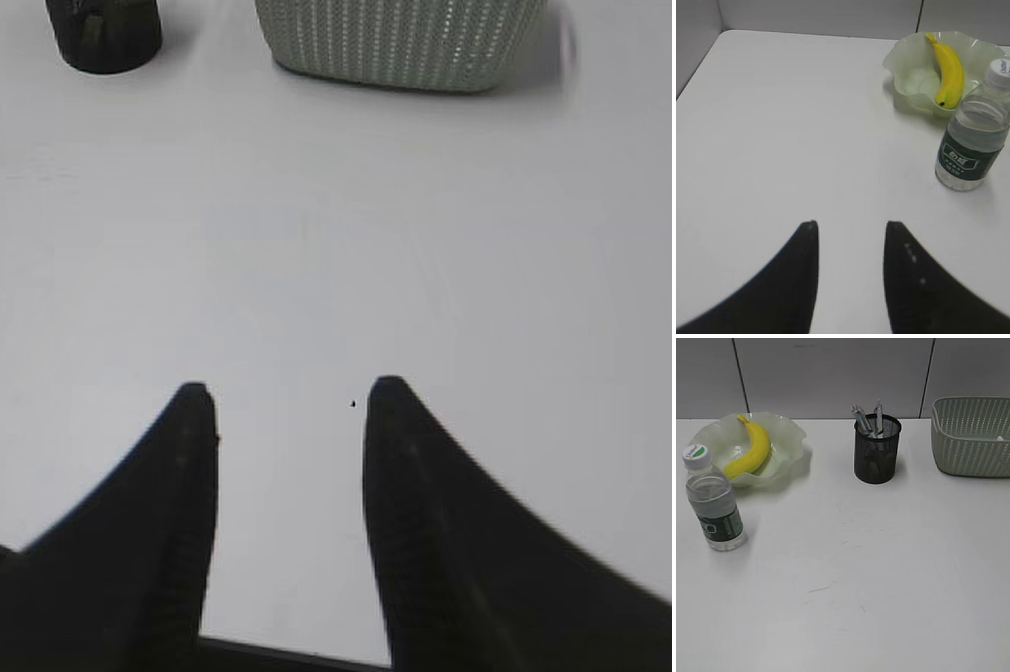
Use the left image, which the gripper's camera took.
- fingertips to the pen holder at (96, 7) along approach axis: 16.9 inches
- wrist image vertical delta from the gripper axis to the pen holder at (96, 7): 1.4 inches up
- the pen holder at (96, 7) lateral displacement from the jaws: 4.8 inches left
